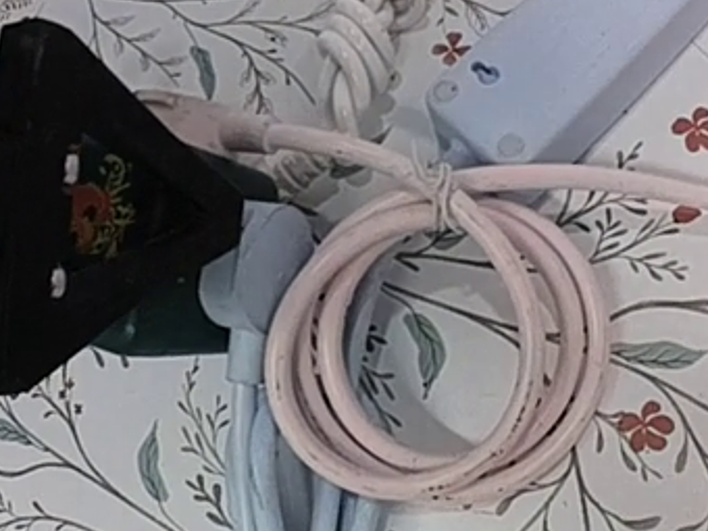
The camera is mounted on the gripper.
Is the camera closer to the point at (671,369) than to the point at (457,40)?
yes
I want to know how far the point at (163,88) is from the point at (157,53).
2.1 cm
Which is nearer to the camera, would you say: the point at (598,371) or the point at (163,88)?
the point at (598,371)
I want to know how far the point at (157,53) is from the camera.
29.8 cm
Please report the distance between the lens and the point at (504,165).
19.8 cm
